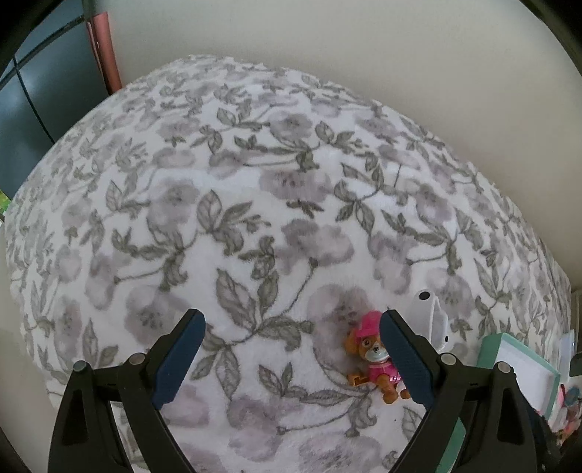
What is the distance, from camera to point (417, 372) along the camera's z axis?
0.063 m

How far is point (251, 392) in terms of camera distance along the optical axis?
14.7 centimetres

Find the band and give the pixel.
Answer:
(433, 321)

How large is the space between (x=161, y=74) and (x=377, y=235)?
2.030 ft

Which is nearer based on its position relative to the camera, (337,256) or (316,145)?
(337,256)

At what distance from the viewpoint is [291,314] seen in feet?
0.589

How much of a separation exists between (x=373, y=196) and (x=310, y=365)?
18.3 cm

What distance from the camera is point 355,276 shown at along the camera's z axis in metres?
0.199

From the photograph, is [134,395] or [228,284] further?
[228,284]

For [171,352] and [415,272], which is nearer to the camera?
[171,352]

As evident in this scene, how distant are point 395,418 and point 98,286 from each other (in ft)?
1.043

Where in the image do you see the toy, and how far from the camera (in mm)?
(372, 359), 142 mm

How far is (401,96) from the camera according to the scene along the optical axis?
0.339 metres

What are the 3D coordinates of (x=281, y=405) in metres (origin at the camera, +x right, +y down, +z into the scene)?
(-0.008, 0.133, 0.144)

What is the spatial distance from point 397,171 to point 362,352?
22.6 centimetres

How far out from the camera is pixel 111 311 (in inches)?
6.32

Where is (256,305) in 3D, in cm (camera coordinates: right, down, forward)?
(-2.9, 5.7, 18.1)

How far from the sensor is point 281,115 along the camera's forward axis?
304mm

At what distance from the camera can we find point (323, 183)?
23.3cm
